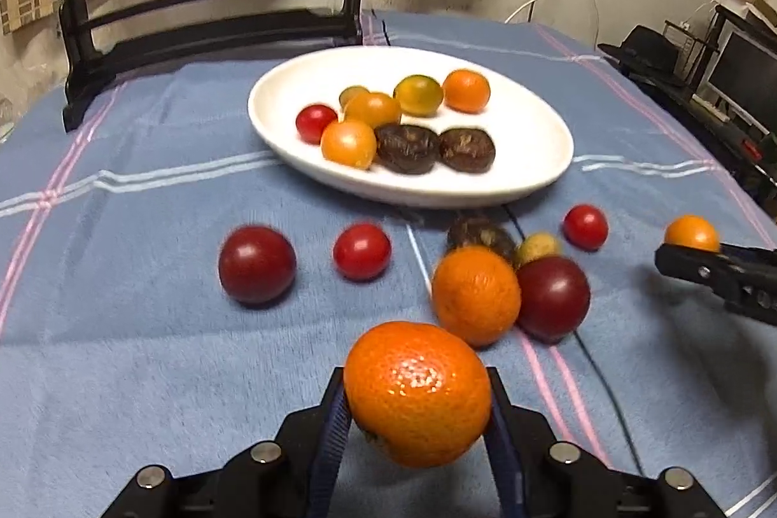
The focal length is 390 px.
### Grasp planning: width of the glossy red tomato @ (361, 252)? [mm] No need to be exact.
29

### what is distance of the dark wrinkled fruit @ (467, 149) to the camera
[mm] No need to be exact.
256

